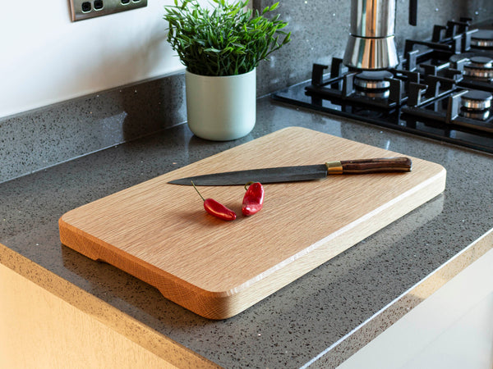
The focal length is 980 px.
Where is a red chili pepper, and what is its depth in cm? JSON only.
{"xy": [216, 208], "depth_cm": 127.2}
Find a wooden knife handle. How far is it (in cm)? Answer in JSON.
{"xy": [370, 166], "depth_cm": 139.2}
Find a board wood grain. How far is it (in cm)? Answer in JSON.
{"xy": [253, 242], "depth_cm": 122.3}
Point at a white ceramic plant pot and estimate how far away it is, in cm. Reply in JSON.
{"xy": [221, 105], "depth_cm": 154.4}
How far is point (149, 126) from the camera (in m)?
1.636
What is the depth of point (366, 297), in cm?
118.4
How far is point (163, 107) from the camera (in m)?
1.647
